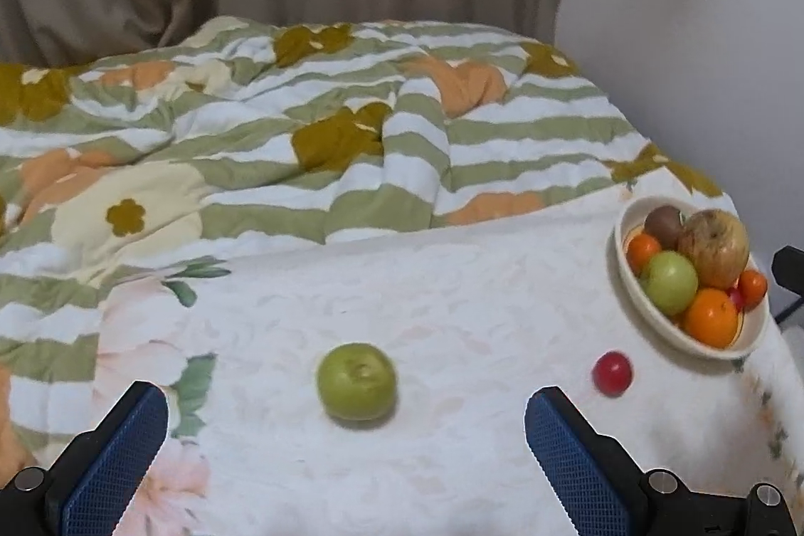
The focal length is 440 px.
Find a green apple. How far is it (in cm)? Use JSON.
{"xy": [357, 381], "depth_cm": 26.0}
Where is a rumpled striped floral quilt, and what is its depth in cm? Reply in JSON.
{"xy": [208, 169], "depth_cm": 69.5}
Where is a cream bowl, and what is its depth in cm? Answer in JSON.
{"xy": [644, 312], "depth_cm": 31.1}
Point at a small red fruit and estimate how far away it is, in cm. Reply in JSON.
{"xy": [611, 374], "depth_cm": 27.7}
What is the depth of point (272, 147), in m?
0.733
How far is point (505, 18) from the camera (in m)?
1.321
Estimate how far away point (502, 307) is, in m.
0.342
